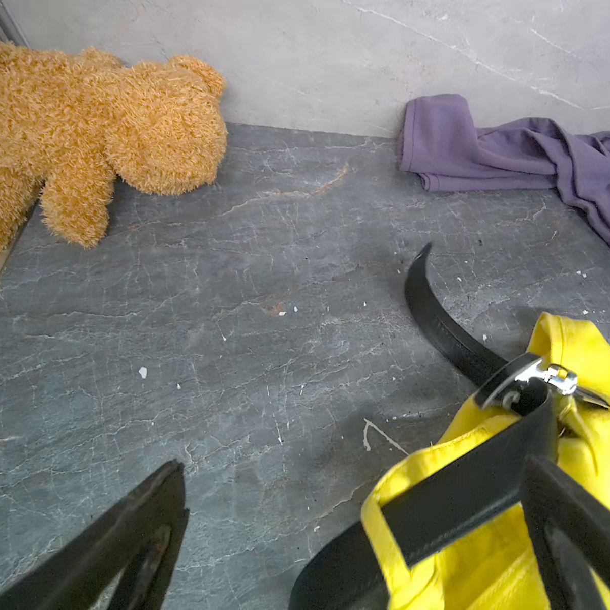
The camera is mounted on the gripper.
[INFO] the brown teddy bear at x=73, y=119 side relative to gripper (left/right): Left
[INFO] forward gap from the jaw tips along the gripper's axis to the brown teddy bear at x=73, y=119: 276 mm
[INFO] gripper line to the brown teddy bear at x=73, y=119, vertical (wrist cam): 78 mm up
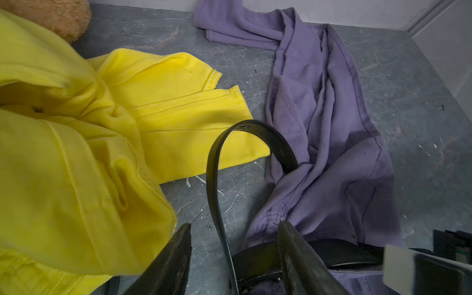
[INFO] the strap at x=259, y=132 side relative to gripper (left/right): Right
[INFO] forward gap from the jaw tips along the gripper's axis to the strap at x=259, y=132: 195 mm
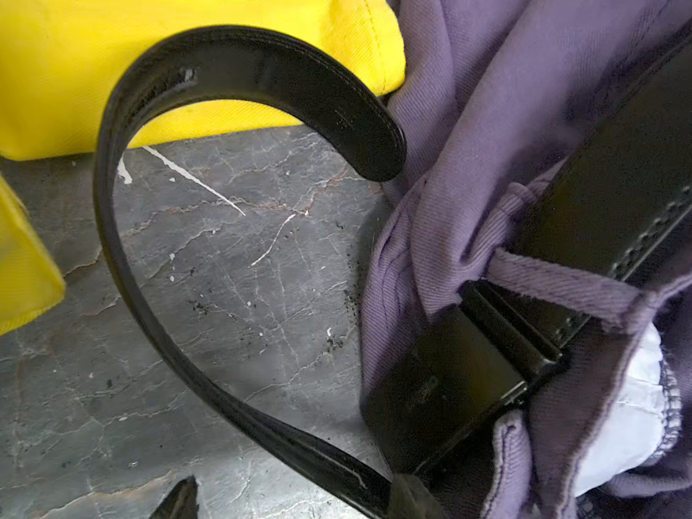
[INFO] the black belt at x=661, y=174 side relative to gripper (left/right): Right
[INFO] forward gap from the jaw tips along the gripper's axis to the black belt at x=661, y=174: 54 mm
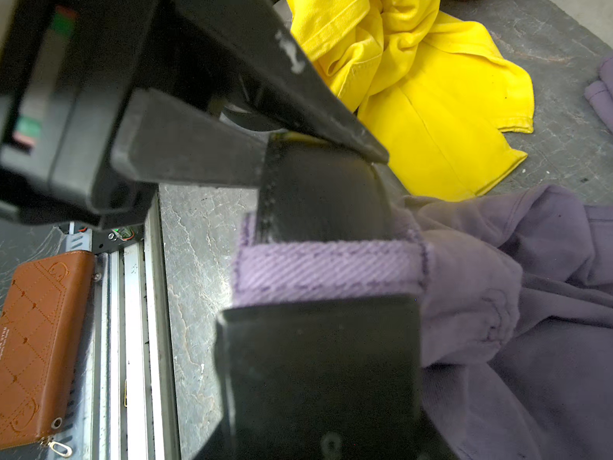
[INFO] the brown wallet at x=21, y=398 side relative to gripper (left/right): Left
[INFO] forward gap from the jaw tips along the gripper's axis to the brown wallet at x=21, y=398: 106 mm
